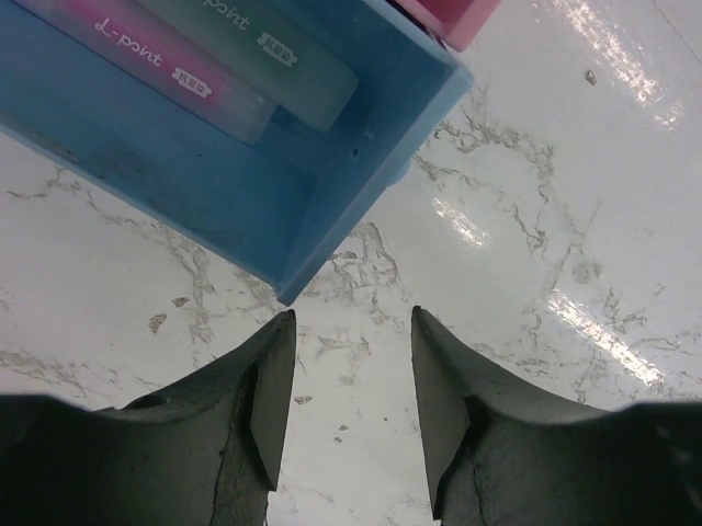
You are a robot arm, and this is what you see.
Estimate, in the real 3D scene, the distance from the surface at (x=453, y=139) to the surface at (x=20, y=310).
1. 2.3 inches
2. 4.6 inches
3. 9.2 inches
4. 18.6 inches

3.

closer to camera: the surface at (x=450, y=469) or the surface at (x=20, y=310)?
1. the surface at (x=20, y=310)
2. the surface at (x=450, y=469)

2.

quick q: the surface at (x=615, y=442) farther from cam than the surface at (x=376, y=431)?
1. Yes
2. No

2.

Distance between the surface at (x=450, y=469) and the surface at (x=615, y=442) please
1. 2.2 inches
2. 1.4 inches

1.

How much distance separates the camera from the surface at (x=453, y=139)?
1. 13.7 inches
2. 6.6 inches
3. 3.2 inches

2.

